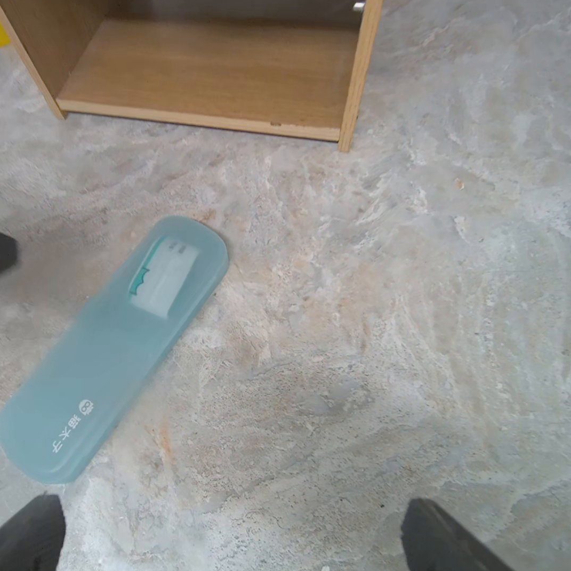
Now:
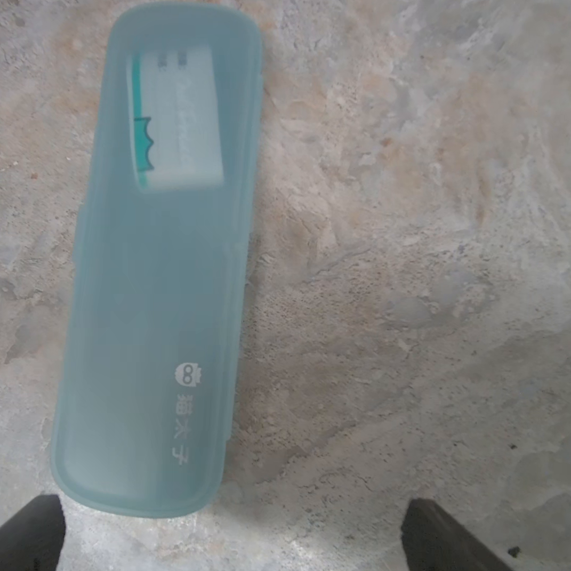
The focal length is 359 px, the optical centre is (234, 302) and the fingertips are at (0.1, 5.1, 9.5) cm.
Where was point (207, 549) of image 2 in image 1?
[165, 558]
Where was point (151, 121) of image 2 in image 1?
[148, 272]
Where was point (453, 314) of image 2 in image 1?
[343, 409]
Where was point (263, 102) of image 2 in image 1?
[230, 272]
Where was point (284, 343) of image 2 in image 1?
[232, 418]
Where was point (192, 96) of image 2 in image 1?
[175, 268]
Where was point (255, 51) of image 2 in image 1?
[221, 251]
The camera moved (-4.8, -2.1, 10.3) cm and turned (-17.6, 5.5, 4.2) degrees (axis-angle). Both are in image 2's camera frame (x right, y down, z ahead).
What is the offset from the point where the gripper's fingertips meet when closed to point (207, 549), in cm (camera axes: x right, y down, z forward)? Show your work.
In image 1: (165, 558)
Lens distortion: small
Corrected for the turn = (165, 558) rotated by (17.6, -5.5, -4.2) degrees = (154, 426)
Disparity in y = 426 - 549 = -123 px
Pixels from centre = 426 - 302 = 124 px
Depth = (focal length * move down - pixels from centre * move ahead) / disparity = (359 * (-2.1) - 124 * 10.3) / (-123) = (-753.9 - 1277.2) / (-123) = -2031.1 / (-123) = 16.5 cm
Right of the camera: about -1.2 cm
Down from the camera: about 10.6 cm
From the fingertips = (right, down, depth) - fingertips = (-1.2, 10.6, 16.5) - (0.1, 5.1, 9.5) = (-1.3, 5.5, 7.0) cm
Between the fingers? no
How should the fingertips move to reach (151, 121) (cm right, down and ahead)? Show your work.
In image 1: (148, 272)
Lens distortion: small, but non-square pixels can throw off triangulation
Depth by eye: about 17.2 cm
Right of the camera: about -4.0 cm
Down from the camera: about -8.1 cm
From the fingertips = (right, down, depth) - fingertips = (-4.0, -8.1, 17.2) - (0.1, 5.1, 9.5) = (-4.1, -13.2, 7.7) cm
Between the fingers? no
